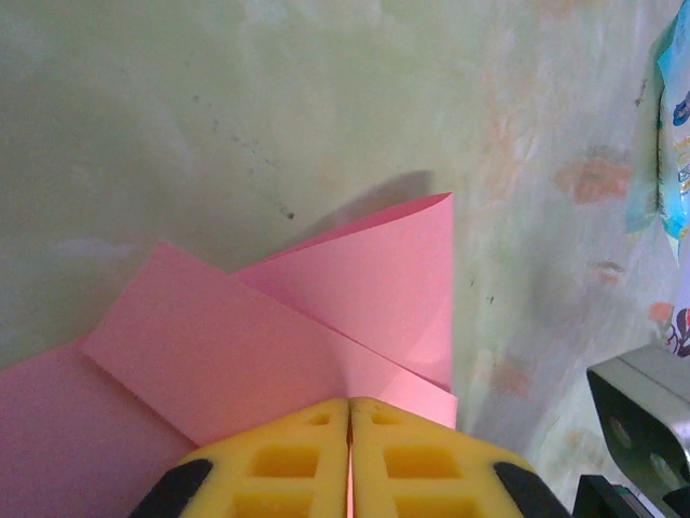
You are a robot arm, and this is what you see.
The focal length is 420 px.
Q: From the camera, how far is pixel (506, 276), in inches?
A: 5.8 inches
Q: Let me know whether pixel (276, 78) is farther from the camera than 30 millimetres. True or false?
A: true
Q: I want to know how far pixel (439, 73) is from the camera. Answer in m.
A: 0.100 metres
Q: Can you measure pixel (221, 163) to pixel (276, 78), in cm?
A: 1.7 centimetres
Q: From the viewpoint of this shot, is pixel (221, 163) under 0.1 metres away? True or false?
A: true
